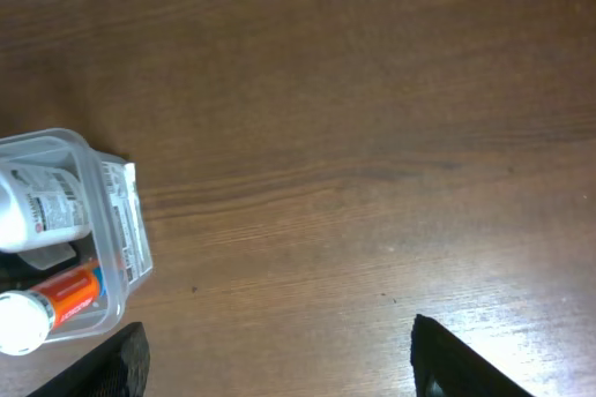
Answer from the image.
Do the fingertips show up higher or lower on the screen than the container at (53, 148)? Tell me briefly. In the shot, the fingertips appear lower than the container at (53, 148).
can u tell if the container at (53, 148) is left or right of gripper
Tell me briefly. I'd say left.
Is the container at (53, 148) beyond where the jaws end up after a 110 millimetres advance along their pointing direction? yes
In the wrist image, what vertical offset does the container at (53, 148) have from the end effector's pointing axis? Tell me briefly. The container at (53, 148) is 6 millimetres up.
